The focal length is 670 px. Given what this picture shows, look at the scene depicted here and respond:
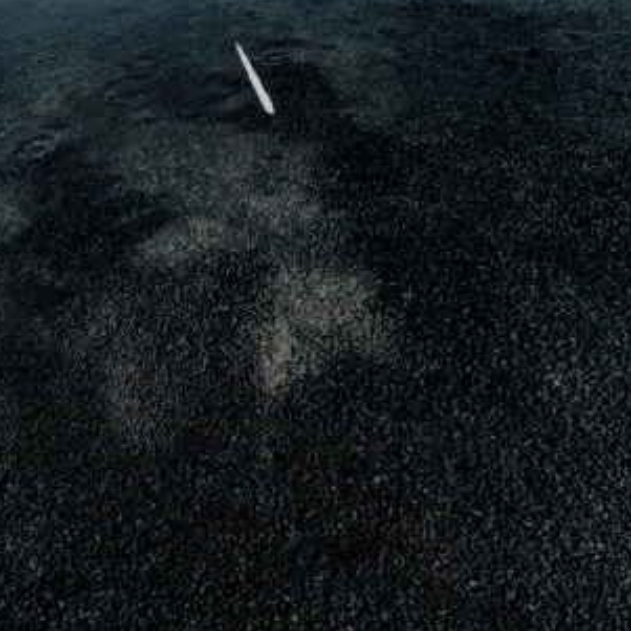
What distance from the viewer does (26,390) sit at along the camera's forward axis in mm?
1584

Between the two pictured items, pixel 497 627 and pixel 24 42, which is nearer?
pixel 497 627

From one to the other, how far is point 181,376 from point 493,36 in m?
2.09

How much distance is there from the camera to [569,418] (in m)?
1.50

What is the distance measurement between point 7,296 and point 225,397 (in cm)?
79

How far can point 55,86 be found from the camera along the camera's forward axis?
290cm

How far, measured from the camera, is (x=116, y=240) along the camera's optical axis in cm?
202

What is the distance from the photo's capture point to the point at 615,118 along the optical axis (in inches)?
92.4

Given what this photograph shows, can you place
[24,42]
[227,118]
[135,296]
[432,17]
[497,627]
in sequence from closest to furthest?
[497,627] < [135,296] < [227,118] < [432,17] < [24,42]

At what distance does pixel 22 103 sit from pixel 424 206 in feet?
6.23

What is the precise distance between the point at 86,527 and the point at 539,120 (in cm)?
191

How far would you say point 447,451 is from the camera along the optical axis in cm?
145

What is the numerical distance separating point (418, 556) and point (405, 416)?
31 cm

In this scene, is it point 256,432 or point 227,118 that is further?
point 227,118

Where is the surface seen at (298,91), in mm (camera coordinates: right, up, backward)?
(-80, 898, -2667)

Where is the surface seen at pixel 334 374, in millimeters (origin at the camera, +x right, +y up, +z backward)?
(32, -132, -1601)

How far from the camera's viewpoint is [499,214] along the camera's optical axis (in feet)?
6.59

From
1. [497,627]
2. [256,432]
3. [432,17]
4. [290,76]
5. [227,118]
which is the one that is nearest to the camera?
[497,627]

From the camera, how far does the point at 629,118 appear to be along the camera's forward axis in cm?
234

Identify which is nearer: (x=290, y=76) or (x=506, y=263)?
(x=506, y=263)

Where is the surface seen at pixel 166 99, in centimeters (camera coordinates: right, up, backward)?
(-63, 91, -271)

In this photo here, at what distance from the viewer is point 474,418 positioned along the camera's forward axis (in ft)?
4.94

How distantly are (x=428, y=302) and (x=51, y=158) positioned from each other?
1.56 metres
